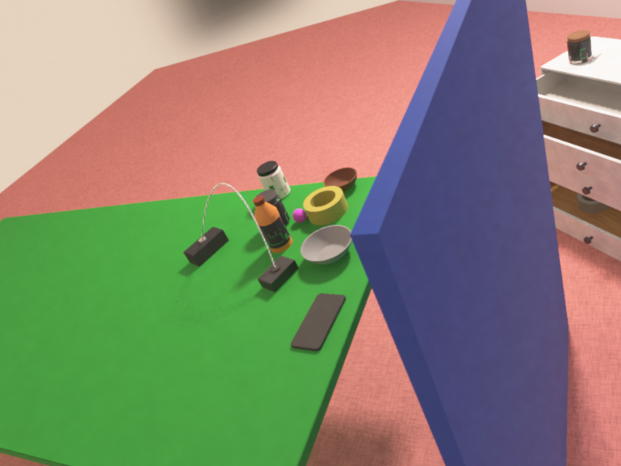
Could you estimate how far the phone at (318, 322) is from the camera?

Close to 44.9 inches.

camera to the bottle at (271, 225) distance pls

It's 53.8 inches away.

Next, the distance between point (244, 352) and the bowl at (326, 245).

The distance is about 14.0 inches.

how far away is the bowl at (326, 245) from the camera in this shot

It's roughly 53.3 inches from the lens.

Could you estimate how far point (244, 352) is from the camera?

Roughly 45.9 inches from the viewpoint.

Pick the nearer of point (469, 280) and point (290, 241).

Closer: point (469, 280)

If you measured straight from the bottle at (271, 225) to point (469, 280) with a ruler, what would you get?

Best guess: 34.2 inches.

